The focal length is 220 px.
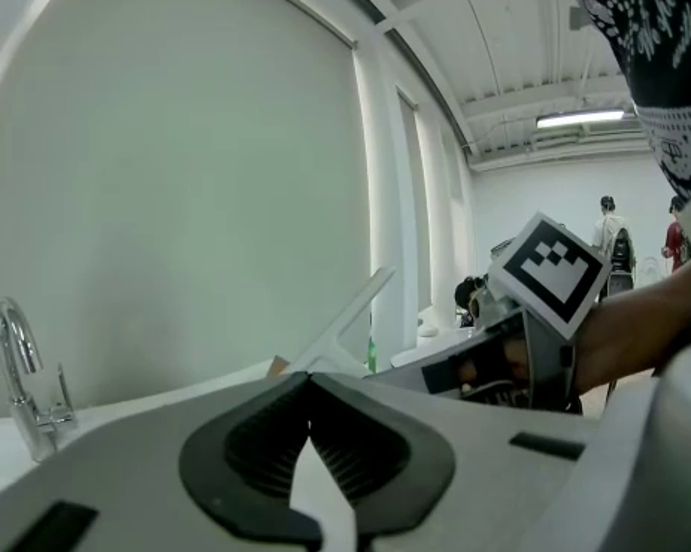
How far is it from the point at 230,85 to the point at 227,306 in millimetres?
758

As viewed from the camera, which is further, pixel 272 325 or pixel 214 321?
pixel 272 325

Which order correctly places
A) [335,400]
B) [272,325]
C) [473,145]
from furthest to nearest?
1. [473,145]
2. [272,325]
3. [335,400]

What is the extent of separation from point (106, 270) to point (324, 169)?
897 millimetres

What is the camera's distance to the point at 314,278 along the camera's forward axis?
3.014ft

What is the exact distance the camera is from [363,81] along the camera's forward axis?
118.2cm

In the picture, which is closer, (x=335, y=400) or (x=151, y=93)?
(x=335, y=400)

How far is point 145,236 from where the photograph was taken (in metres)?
0.423

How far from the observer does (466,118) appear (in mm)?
2590

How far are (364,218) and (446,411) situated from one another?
47.53 inches

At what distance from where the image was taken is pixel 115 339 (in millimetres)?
368

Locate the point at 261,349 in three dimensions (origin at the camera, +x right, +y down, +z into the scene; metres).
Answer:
(-0.283, 0.260, 0.724)

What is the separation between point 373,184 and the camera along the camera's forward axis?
1225 mm

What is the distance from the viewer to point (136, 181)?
38.8 cm

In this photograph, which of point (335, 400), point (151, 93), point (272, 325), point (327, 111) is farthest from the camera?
point (327, 111)

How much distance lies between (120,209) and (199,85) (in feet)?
1.538

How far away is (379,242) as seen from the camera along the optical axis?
1.234 m

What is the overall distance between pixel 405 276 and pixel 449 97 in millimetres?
2621

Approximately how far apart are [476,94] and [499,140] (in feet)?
3.710

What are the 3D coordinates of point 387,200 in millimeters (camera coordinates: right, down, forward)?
(236, -412, 1208)

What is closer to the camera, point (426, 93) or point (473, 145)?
point (426, 93)

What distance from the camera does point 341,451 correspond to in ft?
0.263

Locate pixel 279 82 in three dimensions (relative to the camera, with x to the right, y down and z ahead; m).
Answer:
(-0.244, -0.805, 0.723)
